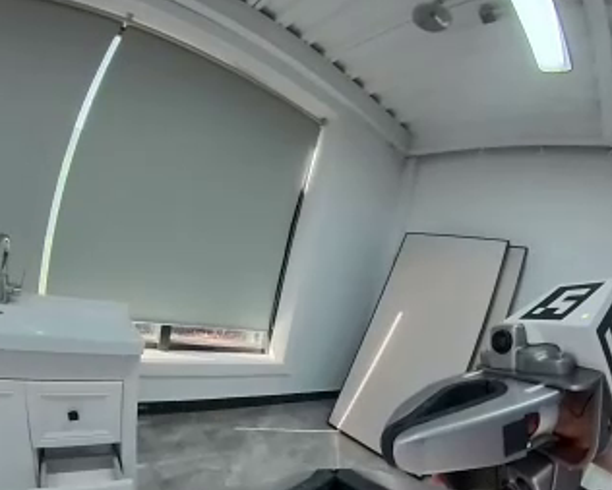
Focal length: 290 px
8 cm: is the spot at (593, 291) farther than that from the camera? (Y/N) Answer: Y
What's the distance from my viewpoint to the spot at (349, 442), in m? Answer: 1.830 m
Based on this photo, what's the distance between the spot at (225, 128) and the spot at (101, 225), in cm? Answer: 114.6 cm
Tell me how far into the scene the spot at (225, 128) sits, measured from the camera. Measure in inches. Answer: 91.4 in
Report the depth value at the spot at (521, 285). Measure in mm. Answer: 1973 mm
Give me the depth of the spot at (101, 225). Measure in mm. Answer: 1812 mm
